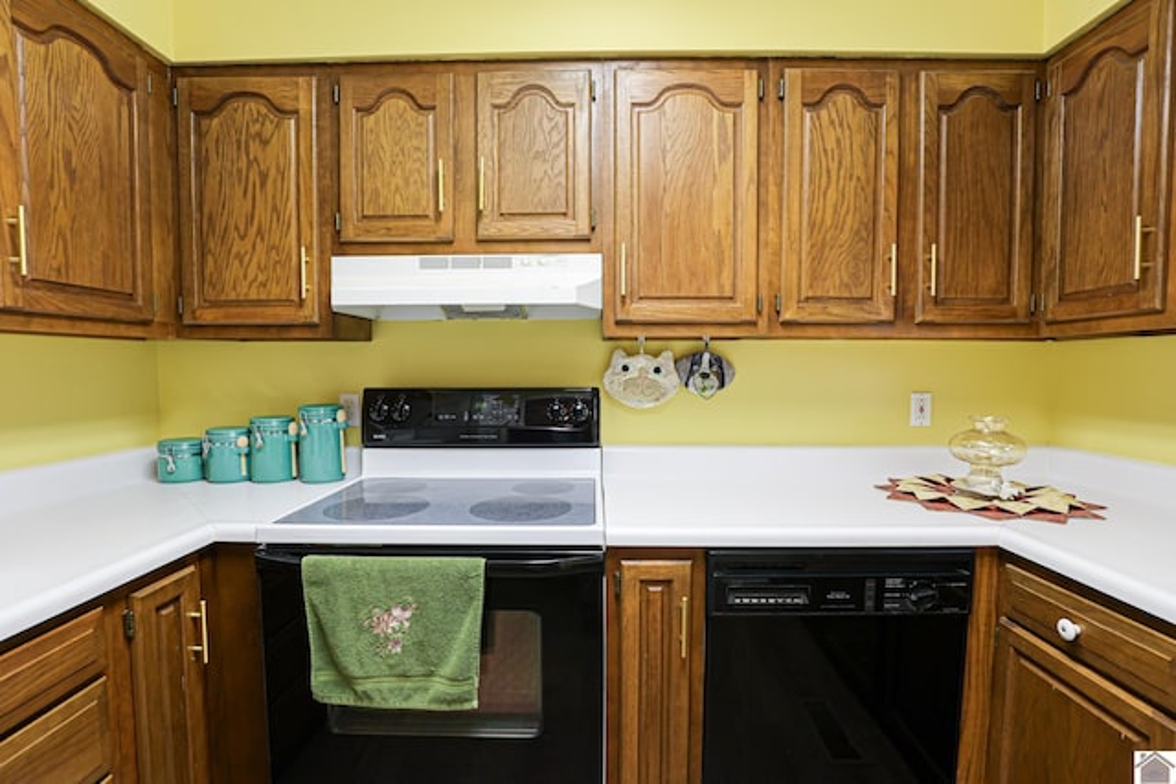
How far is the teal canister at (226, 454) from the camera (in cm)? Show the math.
Edges: (226, 426), (226, 483)
True size: about 17.0 cm
Size in pixels = 483 - 426 = 57 px
Focal length: about 580 px
Depth = focal length * true size / size in pixels = 580 * 17.0 / 57 = 173.0 cm
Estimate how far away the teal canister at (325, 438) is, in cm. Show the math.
Edges: (322, 403), (322, 483)
True size: about 23.9 cm
Size in pixels = 483 - 403 = 80 px
Depth = focal length * true size / size in pixels = 580 * 23.9 / 80 = 173.3 cm
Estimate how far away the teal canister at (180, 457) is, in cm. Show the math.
Edges: (156, 460), (203, 461)
True size: about 14.2 cm
Size in pixels = sqrt((203 - 156)^2 + (461 - 460)^2) = 47 px
Depth = focal length * true size / size in pixels = 580 * 14.2 / 47 = 175.2 cm
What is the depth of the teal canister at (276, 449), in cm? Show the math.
Edges: (273, 415), (273, 482)
True size: about 20.2 cm
Size in pixels = 482 - 415 = 67 px
Depth = focal length * true size / size in pixels = 580 * 20.2 / 67 = 174.9 cm
